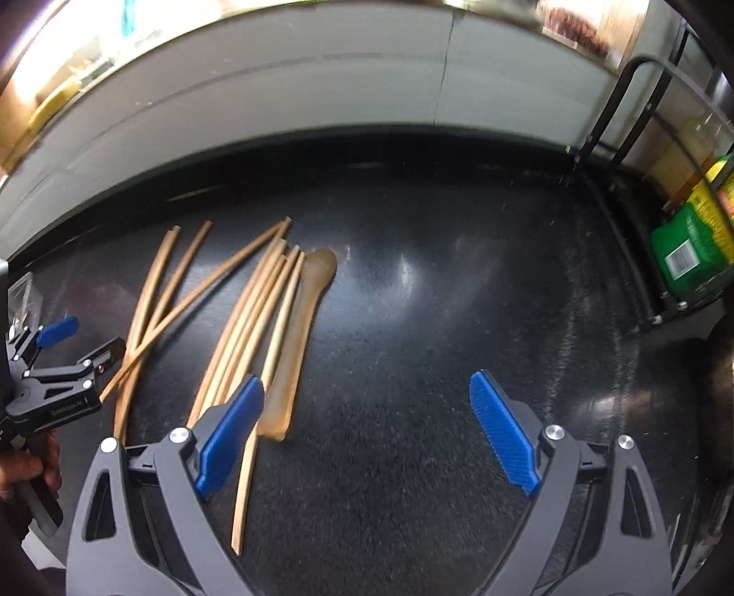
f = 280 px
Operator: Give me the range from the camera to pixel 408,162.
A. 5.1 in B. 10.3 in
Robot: B
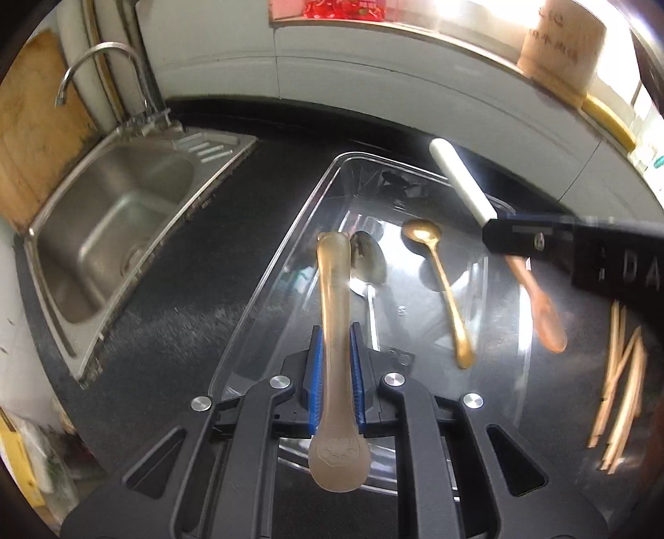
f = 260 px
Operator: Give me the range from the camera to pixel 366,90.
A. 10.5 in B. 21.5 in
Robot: A
